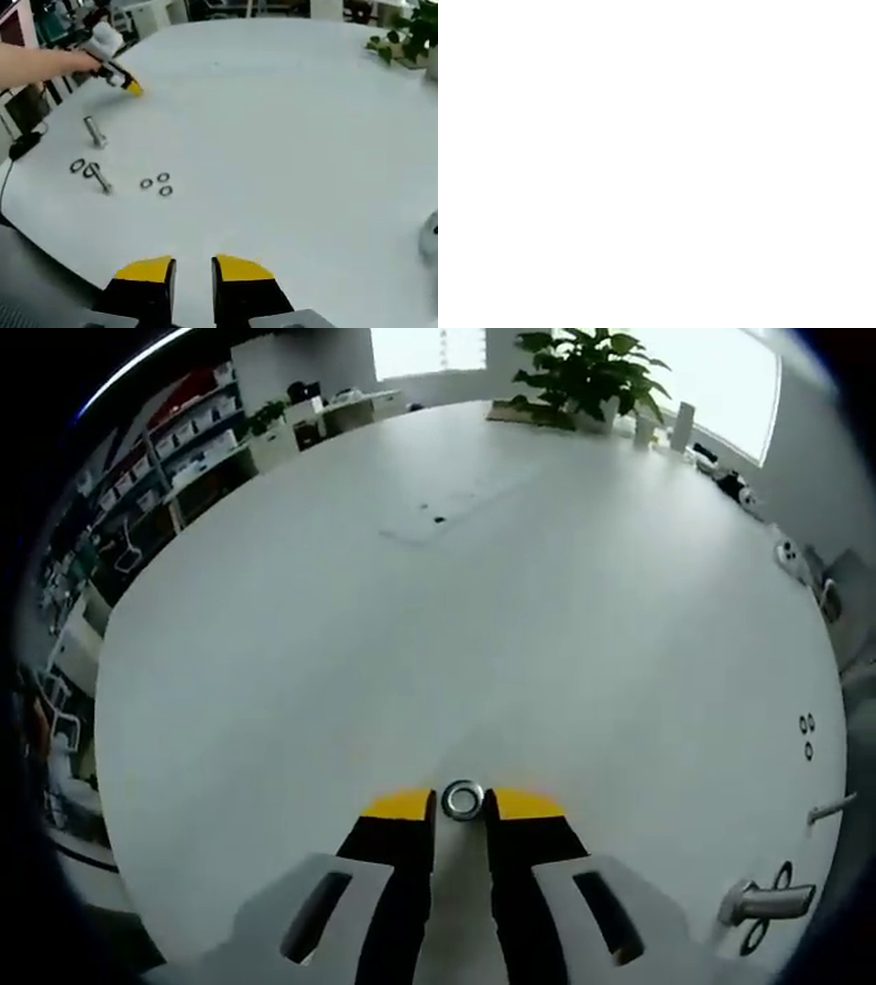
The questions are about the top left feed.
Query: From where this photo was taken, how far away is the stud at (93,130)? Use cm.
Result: Approximately 39.2 centimetres
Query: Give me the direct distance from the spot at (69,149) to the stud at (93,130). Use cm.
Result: Approximately 10.4 centimetres
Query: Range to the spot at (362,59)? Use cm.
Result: Approximately 54.8 centimetres
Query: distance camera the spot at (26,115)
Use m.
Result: Approximately 1.705 metres
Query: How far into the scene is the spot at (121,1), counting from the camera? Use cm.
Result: Approximately 442.8 centimetres
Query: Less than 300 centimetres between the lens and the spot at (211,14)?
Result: No
